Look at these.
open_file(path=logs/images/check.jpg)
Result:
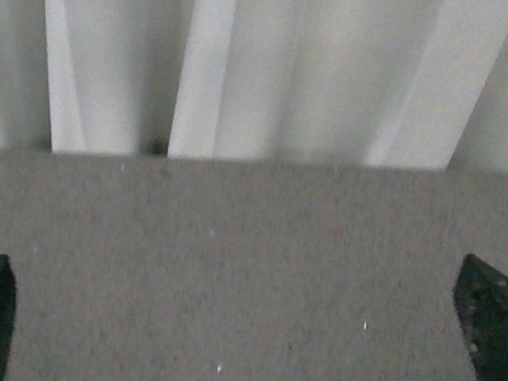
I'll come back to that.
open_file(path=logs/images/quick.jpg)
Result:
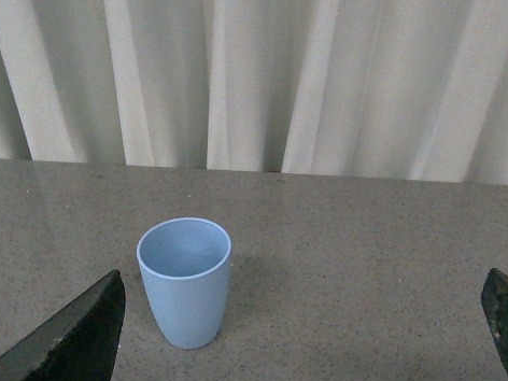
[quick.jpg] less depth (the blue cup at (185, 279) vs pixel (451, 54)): The blue cup at (185, 279)
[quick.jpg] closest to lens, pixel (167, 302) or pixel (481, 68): Pixel (167, 302)
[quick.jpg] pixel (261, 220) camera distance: 23 in
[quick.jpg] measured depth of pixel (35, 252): 20 in
